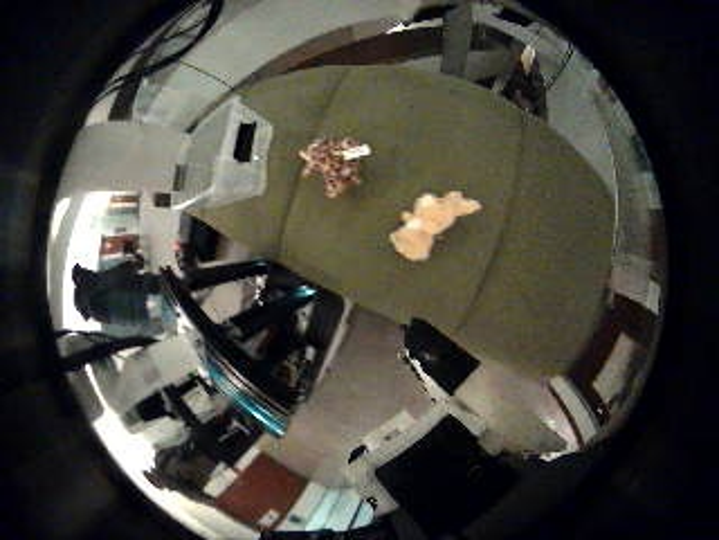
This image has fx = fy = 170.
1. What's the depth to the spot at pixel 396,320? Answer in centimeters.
about 42.4 cm
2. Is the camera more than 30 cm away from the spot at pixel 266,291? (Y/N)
Y
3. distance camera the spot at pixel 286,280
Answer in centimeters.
about 63.7 cm
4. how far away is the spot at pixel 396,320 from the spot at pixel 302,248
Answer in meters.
about 0.335 m
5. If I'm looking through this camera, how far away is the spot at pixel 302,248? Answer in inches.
about 18.8 in
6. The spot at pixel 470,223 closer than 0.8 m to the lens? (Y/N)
Y
